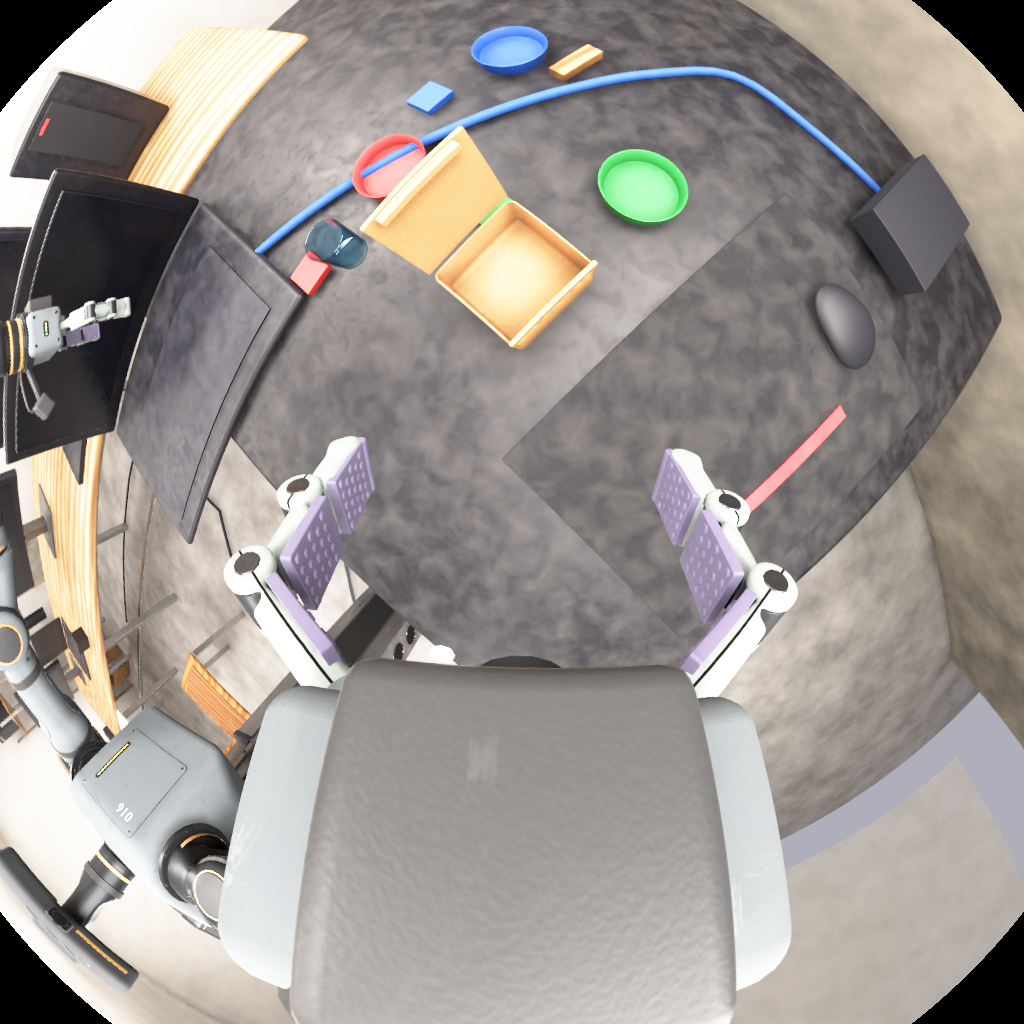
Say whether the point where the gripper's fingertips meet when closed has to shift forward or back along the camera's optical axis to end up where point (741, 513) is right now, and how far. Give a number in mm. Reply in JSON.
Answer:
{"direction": "back", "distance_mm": 36}

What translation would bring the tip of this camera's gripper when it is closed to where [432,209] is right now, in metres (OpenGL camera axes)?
(-0.077, 0.271, -0.151)

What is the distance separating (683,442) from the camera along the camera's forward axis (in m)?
0.449

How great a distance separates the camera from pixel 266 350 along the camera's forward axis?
0.482m

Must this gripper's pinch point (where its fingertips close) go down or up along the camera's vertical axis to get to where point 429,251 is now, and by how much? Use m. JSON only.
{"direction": "up", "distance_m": 0.258}

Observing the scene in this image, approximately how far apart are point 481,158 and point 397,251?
0.125 metres

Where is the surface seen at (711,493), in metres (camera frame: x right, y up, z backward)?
(0.062, 0.006, -0.110)

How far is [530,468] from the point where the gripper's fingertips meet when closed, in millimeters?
357

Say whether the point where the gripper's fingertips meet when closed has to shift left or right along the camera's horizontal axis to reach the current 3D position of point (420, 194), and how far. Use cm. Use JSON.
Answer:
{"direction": "left", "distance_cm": 8.3}

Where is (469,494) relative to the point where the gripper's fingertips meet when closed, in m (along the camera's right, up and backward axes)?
(-0.058, 0.007, -0.384)

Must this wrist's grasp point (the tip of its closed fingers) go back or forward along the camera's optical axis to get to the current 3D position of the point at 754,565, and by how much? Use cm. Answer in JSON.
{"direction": "back", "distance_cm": 4.9}

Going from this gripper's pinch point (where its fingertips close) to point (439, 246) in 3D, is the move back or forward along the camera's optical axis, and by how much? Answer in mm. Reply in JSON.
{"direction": "forward", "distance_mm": 208}

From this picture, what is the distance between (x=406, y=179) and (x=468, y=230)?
124 millimetres

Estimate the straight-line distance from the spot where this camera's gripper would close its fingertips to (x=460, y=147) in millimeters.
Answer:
308

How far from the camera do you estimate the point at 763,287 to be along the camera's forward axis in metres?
0.364

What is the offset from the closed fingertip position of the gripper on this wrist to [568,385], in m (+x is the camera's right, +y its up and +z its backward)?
(0.068, 0.137, -0.317)

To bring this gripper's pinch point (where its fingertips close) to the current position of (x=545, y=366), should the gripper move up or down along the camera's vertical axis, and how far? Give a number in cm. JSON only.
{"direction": "up", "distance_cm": 16.0}

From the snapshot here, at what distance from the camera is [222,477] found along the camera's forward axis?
1496 mm

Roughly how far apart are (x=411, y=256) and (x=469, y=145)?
0.131 metres

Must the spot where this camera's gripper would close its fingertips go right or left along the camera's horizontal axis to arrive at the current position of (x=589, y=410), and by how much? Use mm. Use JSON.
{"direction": "right", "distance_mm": 93}
